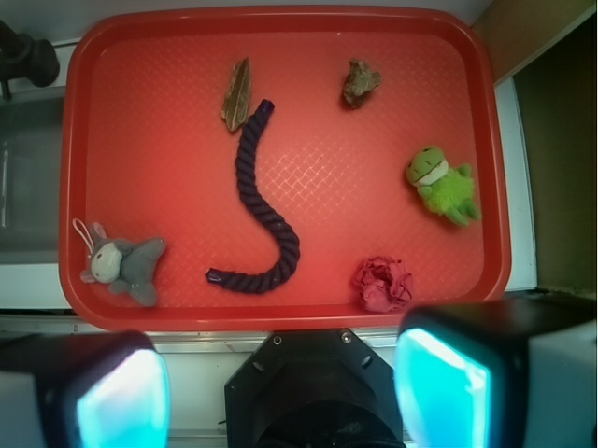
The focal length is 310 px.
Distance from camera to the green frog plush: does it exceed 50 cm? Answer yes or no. No.
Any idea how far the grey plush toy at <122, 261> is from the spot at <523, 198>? 36.8 cm.
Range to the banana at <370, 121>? I don't see the banana anywhere in the frame.
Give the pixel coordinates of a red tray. <167, 57>
